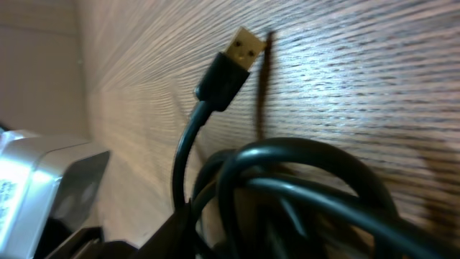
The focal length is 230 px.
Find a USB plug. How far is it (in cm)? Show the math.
Position in the image: (227, 74)
Edges: (208, 102), (253, 34)
Size in the image = sqrt((253 - 208)^2 + (102 - 34)^2) = 82 px
True size: about 3.0 cm
Depth = focal length * true size / size in the image = 230 * 3.0 / 82 = 8.4 cm
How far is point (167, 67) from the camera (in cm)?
16.7
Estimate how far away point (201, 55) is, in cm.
12.9
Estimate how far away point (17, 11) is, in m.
0.55
